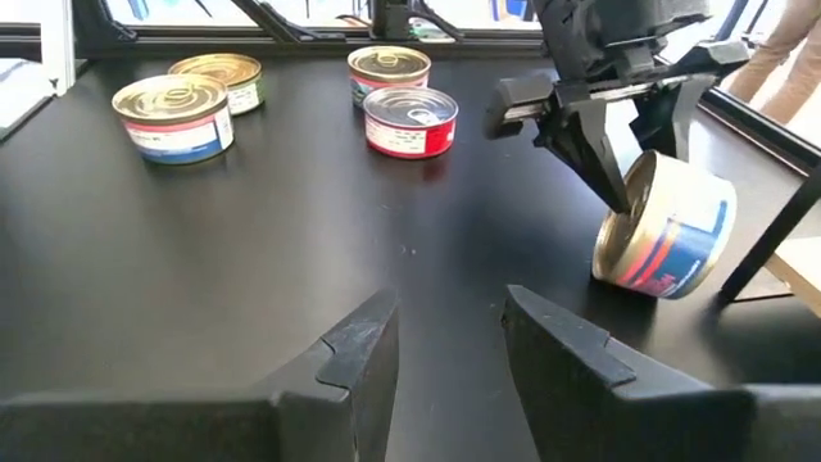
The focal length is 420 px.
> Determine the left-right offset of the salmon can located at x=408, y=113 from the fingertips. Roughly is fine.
left 2 cm
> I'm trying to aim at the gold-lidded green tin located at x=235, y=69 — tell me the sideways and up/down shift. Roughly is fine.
left 20 cm, then up 6 cm
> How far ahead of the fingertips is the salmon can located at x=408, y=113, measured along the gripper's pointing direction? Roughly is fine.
~29 cm
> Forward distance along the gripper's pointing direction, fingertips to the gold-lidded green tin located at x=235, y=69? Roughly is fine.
~36 cm
